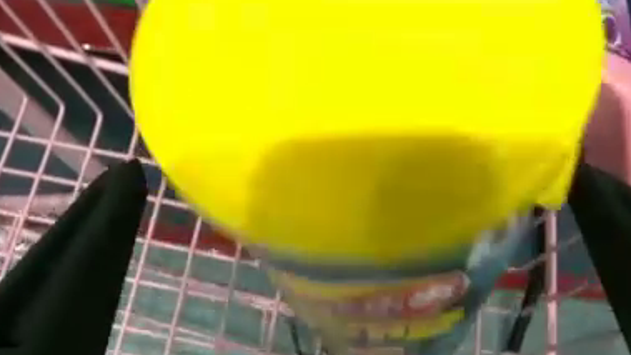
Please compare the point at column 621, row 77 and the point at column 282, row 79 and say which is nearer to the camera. the point at column 282, row 79
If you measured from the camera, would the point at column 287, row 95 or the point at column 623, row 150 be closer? the point at column 287, row 95
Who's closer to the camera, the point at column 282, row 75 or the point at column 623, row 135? the point at column 282, row 75
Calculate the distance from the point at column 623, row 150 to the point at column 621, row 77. 1.0 inches
